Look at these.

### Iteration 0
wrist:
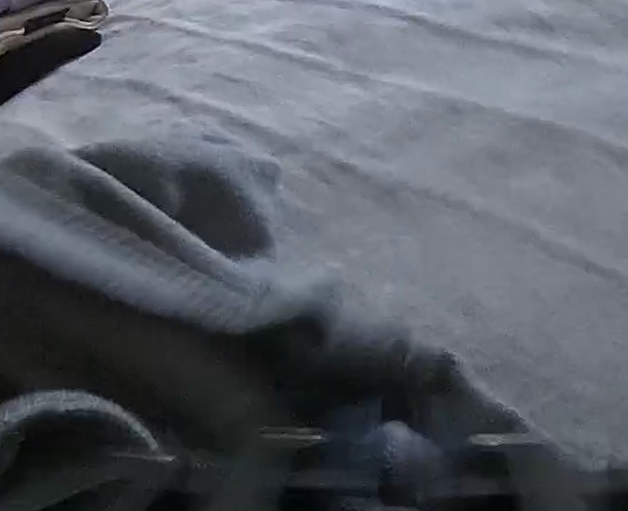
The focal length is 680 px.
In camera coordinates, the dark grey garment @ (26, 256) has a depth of 0.132 m.
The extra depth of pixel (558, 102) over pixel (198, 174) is 0.058 m.

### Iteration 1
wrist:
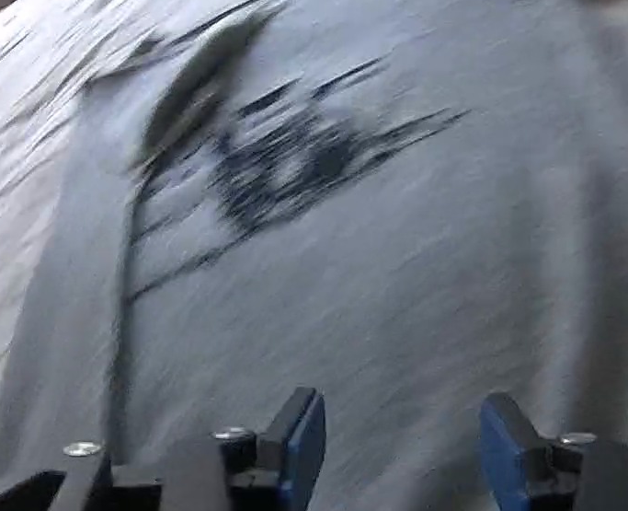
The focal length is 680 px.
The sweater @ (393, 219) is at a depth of 0.278 m.

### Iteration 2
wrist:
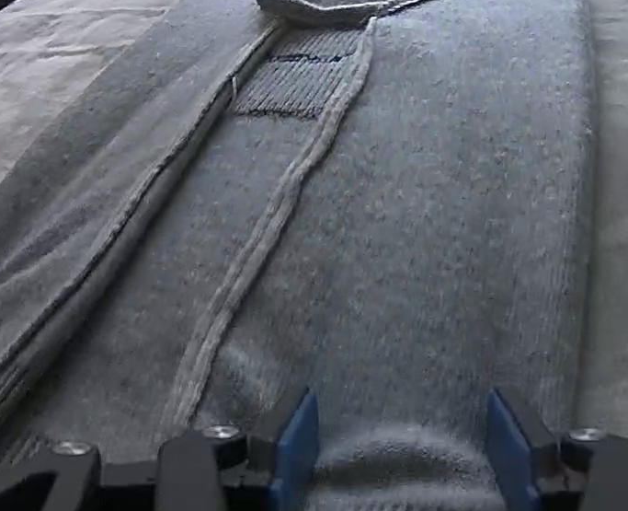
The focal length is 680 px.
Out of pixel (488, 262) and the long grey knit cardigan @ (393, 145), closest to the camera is pixel (488, 262).
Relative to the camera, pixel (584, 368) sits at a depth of 0.169 m.
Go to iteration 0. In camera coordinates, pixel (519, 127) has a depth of 0.261 m.

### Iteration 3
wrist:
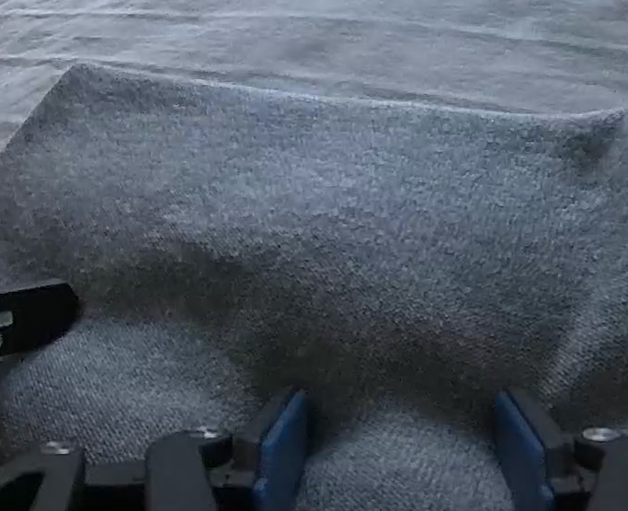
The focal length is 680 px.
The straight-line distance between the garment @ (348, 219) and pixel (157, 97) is 0.112 m.
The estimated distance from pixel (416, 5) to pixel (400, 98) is 0.089 m.
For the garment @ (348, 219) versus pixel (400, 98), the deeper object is pixel (400, 98).
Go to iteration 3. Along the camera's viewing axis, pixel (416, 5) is 0.355 m out.
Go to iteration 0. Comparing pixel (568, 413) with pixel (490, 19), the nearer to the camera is pixel (568, 413).
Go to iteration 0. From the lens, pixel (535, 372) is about 0.179 m away.
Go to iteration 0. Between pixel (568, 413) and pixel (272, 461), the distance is 0.106 m.
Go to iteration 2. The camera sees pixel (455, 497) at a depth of 0.127 m.
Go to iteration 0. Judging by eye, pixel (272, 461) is 0.090 m from the camera.
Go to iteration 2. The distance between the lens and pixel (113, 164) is 0.272 m.
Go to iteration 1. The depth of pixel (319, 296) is 0.267 m.
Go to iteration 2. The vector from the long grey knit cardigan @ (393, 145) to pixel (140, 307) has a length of 0.109 m.
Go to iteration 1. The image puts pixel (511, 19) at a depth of 0.342 m.
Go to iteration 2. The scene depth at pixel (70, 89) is 0.362 m.
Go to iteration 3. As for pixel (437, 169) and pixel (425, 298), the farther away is pixel (437, 169).
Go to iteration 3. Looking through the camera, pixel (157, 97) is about 0.264 m away.
